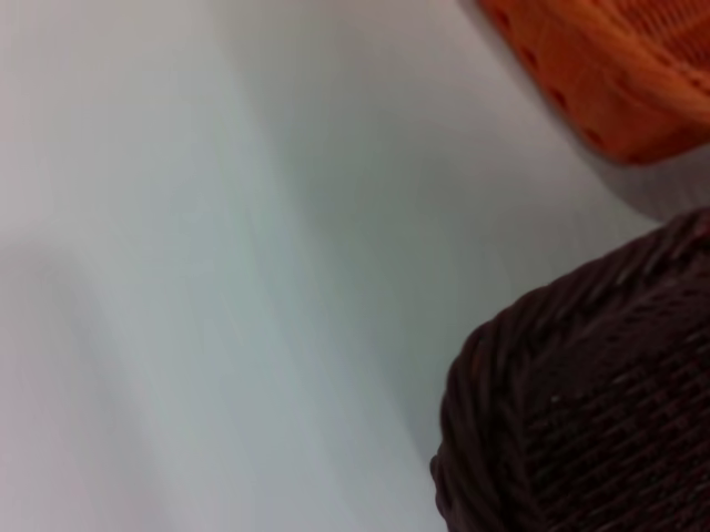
Q: How far is the spot at x=619, y=28 from the spot at x=285, y=165 in m?
A: 0.140 meters
Q: Need depth of the spot at x=397, y=112 from the camera. Answer in m.
A: 0.307 meters
Q: the depth at the spot at x=287, y=452 in m?
A: 0.253 meters
